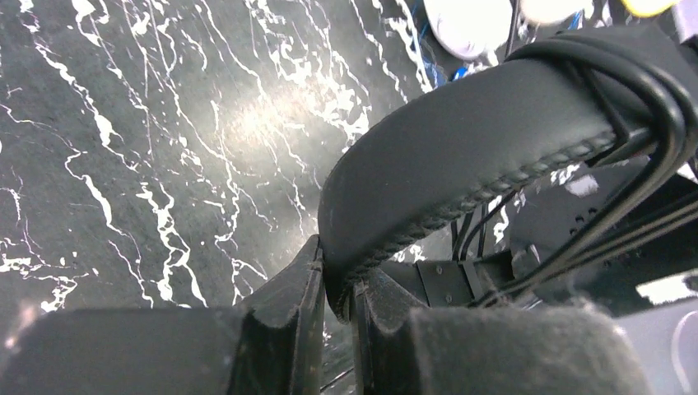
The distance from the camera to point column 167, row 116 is 33.9 cm.
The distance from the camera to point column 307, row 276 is 9.7 cm.
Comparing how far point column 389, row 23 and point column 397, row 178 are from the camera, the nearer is point column 397, row 178.
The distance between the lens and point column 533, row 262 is 18.6 cm.
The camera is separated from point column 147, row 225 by 34.1 cm.
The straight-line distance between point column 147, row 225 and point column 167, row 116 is 10.6 cm.
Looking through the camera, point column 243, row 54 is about 35.3 cm away.
